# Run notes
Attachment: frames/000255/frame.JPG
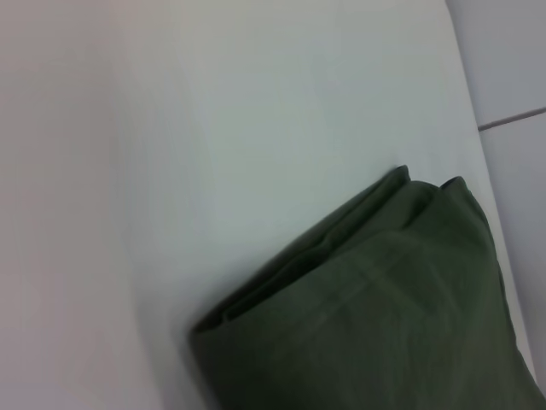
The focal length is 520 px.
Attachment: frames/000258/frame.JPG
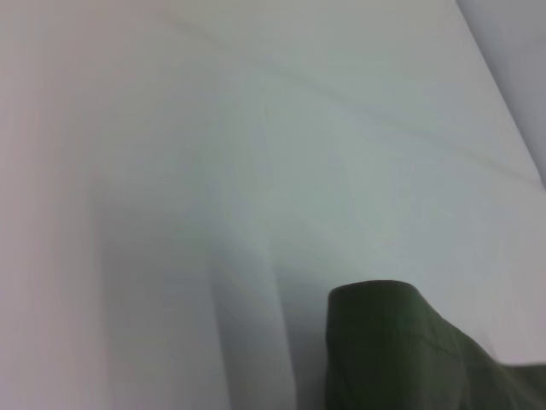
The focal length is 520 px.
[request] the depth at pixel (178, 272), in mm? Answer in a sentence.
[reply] That's 218 millimetres.
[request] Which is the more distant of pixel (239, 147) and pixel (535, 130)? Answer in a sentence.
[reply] The farther one is pixel (535, 130).
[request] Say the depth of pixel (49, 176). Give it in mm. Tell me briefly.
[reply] About 198 millimetres.
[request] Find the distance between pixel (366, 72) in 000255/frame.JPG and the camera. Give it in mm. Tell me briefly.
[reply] Estimated at 371 millimetres.
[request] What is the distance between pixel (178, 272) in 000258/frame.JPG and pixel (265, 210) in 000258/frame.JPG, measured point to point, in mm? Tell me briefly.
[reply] Estimated: 72 millimetres.
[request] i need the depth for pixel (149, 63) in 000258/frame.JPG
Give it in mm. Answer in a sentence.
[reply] I'd estimate 266 millimetres.
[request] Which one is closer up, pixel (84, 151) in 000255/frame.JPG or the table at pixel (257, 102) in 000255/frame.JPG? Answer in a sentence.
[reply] Pixel (84, 151) in 000255/frame.JPG is in front.
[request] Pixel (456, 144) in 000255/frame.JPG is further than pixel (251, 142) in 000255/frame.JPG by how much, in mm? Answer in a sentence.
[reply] Pixel (456, 144) in 000255/frame.JPG is 312 millimetres farther back.
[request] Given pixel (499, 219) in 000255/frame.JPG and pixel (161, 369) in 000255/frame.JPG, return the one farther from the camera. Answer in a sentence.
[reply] It's pixel (499, 219) in 000255/frame.JPG.
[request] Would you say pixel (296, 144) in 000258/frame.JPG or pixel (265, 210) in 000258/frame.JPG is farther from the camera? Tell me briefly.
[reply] Probably pixel (296, 144) in 000258/frame.JPG.
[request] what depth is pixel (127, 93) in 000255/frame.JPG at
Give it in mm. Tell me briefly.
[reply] Roughly 176 millimetres.
